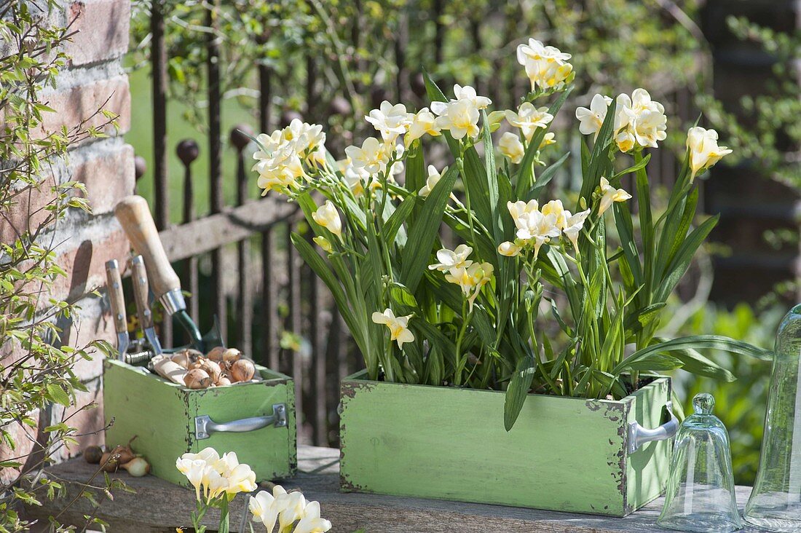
The green wooden crate with bulbs near (187,376) from the garden trowel near (160,269), distance?
Options: 0.36 meters | 0.17 meters
-> 0.17 meters
How far into the scene is the garden trowel near (160,269), counting from the camera?
Options: 1.62 meters | 6.62 meters | 2.59 meters | 4.14 meters
-> 1.62 meters
Let me know the depth of the green wooden box with freesias near (506,291).
Options: 1.46 meters | 0.62 meters | 0.41 meters | 0.95 meters
-> 1.46 meters
Along the viewing direction, how far away is the pile of flower bulbs near (205,368)?
Options: 2.77 meters | 1.52 meters
-> 1.52 meters
Looking at this photo, what's the depth of the green wooden crate with bulbs near (187,376)?
Options: 2.99 meters | 0.76 meters | 5.92 meters | 1.51 meters
-> 1.51 meters
What's the z-distance of the spot at (460,456) from the camera?
Options: 1.47 meters | 0.87 meters
-> 1.47 meters
Camera distance of the spot at (598,344)?
Options: 1.45 meters | 2.90 meters
-> 1.45 meters
Range to the spot at (513,445)?
Options: 6.83 meters | 3.15 meters | 1.45 meters | 0.67 meters
-> 1.45 meters
